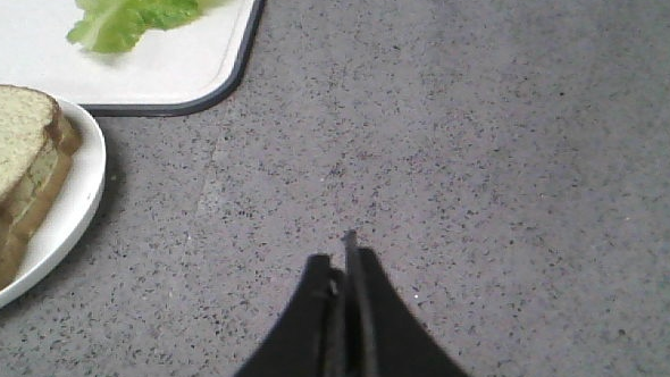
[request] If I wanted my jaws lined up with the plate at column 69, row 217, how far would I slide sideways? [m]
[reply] left: 0.163
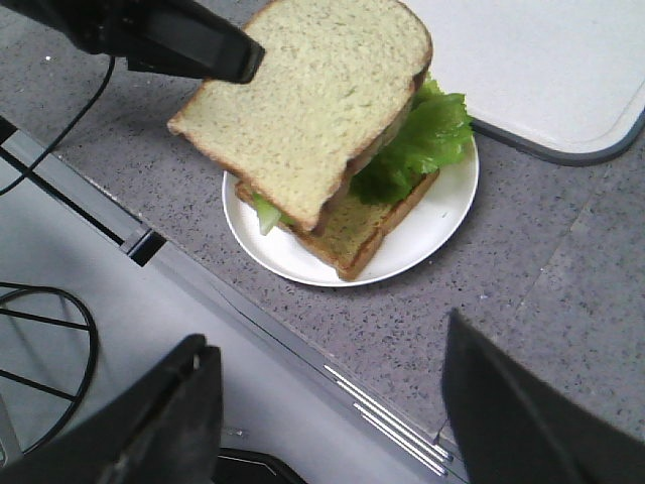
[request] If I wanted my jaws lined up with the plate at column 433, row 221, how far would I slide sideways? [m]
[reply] right: 0.073
